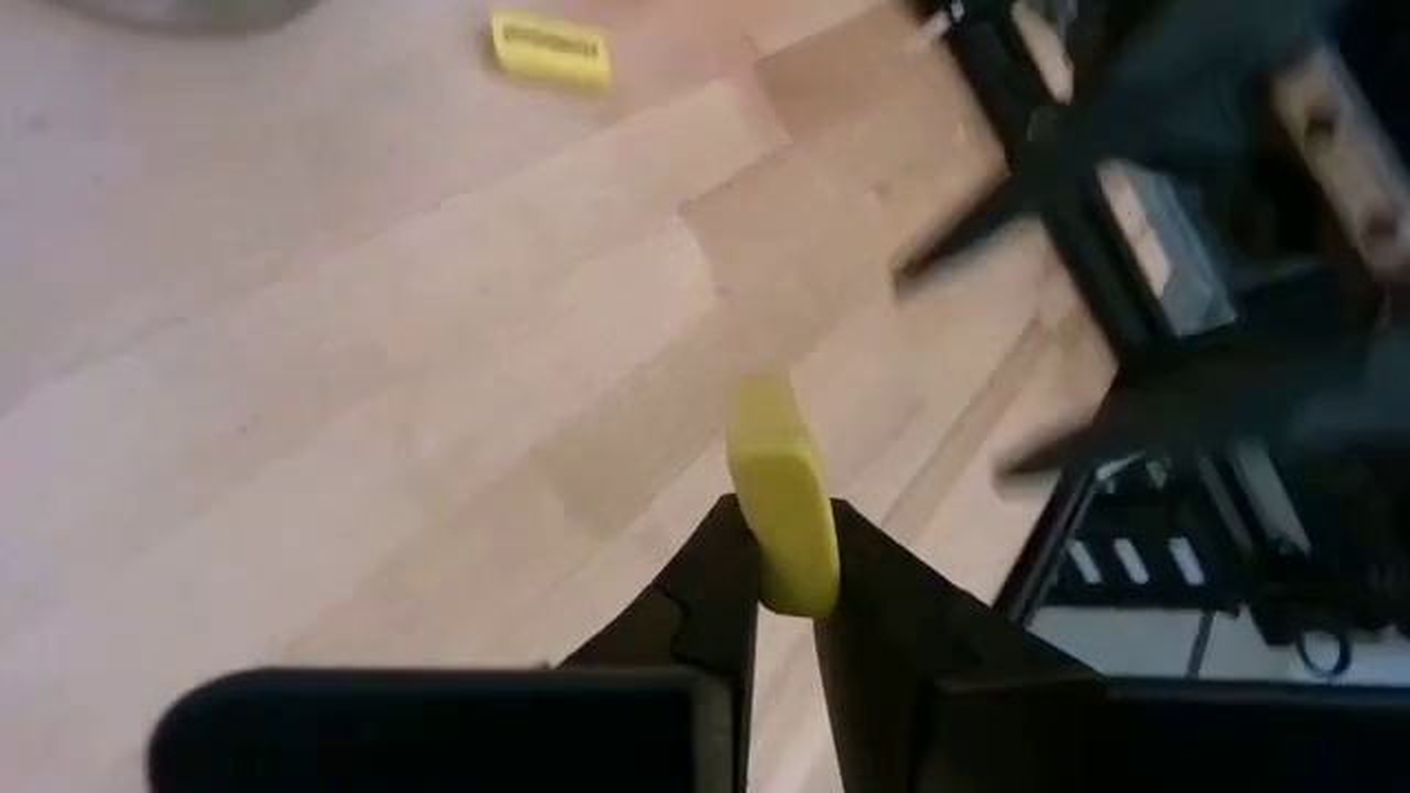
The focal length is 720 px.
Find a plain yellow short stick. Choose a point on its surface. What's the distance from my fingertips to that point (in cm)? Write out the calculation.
Where the fingertips would meet: at (777, 529), depth ~ 11.0 cm
Plain yellow short stick: at (776, 476), depth ~ 8.3 cm
Ahead = object depth - fingertip depth = 8.3 - 11.0 = -2.7 cm
Right of the fingertips ~ -0.3 cm
Down from the fingertips ~ -1.1 cm
Distance = sqrt(ahead**2 + right**2 + down**2) = sqrt((-2.7)**2 + (-0.3)**2 + (-1.1)**2) = 2.9 cm
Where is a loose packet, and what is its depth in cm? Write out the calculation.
Location: (551, 51)
Edge pixels: (489, 37), (611, 66)
Apparent size = sqrt((611 - 489)**2 + (66 - 37)**2) = 125 px
Physical size ~ 5.4 cm
Depth = focal length * physical size / apparent size = 720 * 5.4 / 125 = 31.1 cm
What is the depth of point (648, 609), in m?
0.069
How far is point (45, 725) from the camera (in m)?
0.182
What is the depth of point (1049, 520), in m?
0.473
